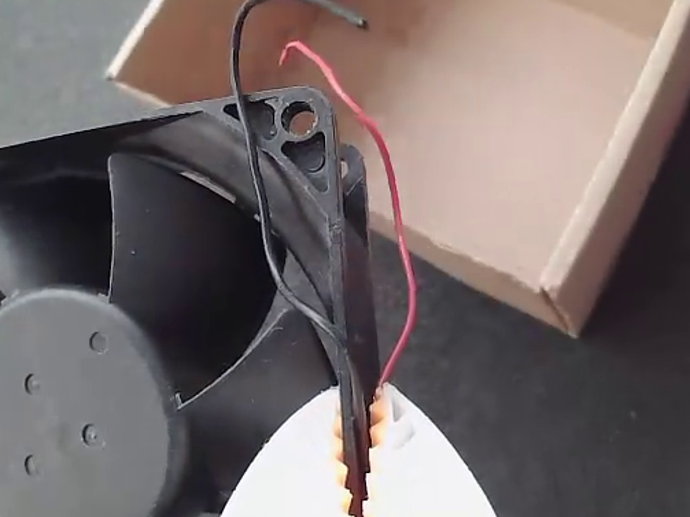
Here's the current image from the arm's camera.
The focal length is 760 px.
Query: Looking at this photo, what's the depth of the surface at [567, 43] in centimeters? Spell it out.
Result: Twenty-nine centimetres
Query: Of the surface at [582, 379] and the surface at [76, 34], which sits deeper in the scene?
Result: The surface at [76, 34]
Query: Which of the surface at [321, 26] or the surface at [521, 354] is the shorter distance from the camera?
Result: The surface at [521, 354]
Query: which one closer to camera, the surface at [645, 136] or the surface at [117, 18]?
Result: The surface at [645, 136]
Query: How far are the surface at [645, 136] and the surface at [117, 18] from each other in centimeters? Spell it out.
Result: Thirty-one centimetres
